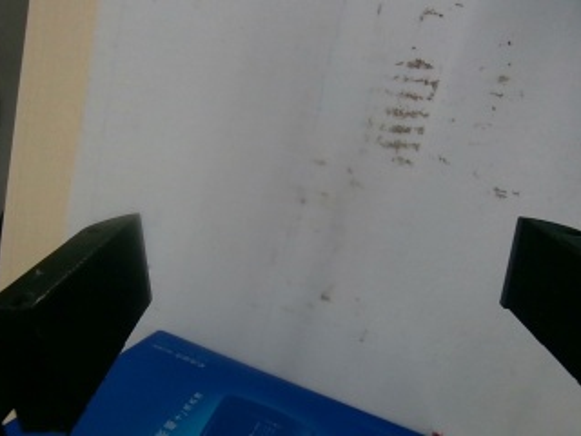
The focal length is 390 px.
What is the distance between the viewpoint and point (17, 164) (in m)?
0.376

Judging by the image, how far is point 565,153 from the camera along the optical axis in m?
0.255

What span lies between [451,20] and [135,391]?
1.065ft

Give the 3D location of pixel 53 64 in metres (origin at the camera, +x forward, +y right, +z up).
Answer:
(0.352, -0.217, 0.140)

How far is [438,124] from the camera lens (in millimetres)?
271

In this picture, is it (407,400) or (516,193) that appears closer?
(516,193)

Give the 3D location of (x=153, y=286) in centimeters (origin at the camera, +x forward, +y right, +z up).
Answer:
(34.0, -11.9, -5.9)

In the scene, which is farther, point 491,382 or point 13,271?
point 13,271

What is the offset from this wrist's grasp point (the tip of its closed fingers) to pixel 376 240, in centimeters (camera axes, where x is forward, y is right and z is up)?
(17.7, 5.4, -1.0)

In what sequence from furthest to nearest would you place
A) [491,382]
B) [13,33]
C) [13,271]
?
[13,33]
[13,271]
[491,382]

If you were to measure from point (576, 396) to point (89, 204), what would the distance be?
405 mm

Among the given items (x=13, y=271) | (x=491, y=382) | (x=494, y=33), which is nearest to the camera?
(x=494, y=33)

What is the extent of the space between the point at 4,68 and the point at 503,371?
1.491m

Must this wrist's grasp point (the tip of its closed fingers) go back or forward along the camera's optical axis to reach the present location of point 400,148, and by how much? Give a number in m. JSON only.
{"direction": "forward", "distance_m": 0.166}

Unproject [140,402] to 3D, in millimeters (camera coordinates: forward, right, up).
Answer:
(249, -96, -118)

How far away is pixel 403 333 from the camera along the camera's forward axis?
29.3 cm

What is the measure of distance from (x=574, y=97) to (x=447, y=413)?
23.4 cm

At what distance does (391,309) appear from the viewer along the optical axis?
0.962 feet

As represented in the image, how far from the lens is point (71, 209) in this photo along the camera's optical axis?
13.85 inches

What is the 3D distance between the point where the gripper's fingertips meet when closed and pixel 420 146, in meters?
0.191

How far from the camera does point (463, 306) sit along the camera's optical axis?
0.281 m

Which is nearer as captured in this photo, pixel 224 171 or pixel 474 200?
pixel 474 200

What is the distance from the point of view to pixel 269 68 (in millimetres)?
295

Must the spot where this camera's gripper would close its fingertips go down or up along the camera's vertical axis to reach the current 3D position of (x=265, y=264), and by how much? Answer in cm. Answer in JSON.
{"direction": "down", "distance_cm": 3.0}

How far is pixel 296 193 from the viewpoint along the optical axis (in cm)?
30.1

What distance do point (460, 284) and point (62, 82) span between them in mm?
375

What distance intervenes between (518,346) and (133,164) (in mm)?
327
